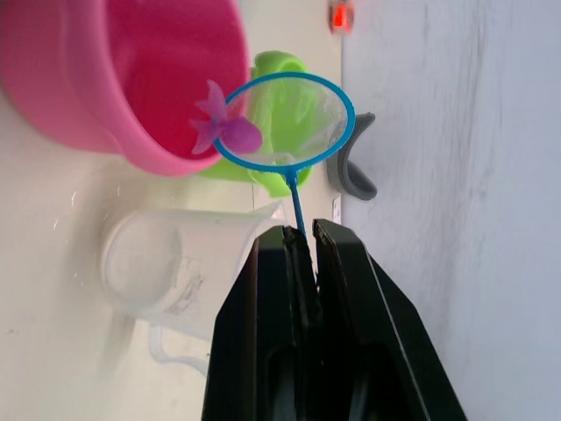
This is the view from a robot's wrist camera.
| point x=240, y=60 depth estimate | 20.2 centimetres |
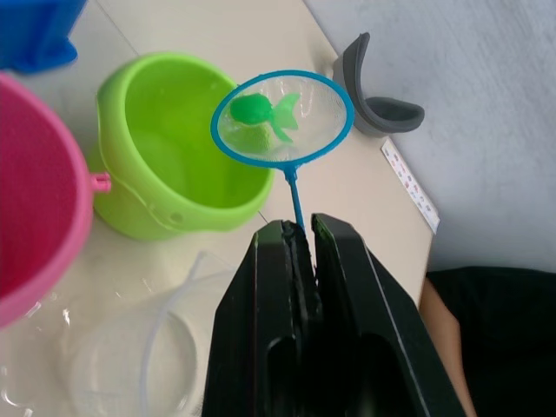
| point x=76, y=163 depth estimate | 14.8 centimetres |
